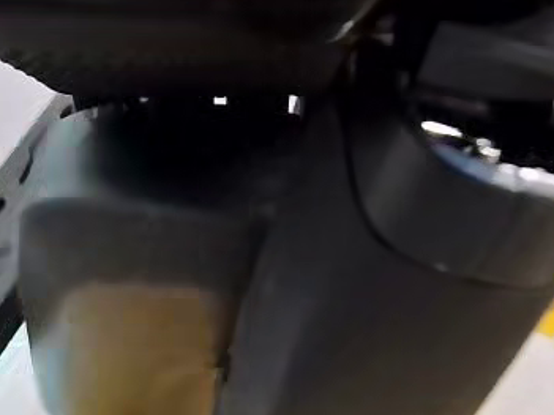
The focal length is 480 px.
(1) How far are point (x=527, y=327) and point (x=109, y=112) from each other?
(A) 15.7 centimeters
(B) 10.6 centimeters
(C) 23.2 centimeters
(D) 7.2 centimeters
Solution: D
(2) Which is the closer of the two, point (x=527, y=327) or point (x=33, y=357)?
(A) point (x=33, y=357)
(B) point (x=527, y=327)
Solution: B
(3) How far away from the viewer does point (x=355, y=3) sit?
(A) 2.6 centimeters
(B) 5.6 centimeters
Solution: B
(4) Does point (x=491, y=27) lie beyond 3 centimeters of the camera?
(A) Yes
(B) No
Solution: A
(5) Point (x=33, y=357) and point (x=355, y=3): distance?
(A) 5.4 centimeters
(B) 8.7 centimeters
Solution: B
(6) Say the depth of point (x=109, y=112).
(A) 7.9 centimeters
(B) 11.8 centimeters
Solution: A
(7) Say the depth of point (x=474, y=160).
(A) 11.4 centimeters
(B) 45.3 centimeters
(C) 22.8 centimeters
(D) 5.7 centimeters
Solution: D
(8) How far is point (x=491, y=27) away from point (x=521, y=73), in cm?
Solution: 0.7 centimeters
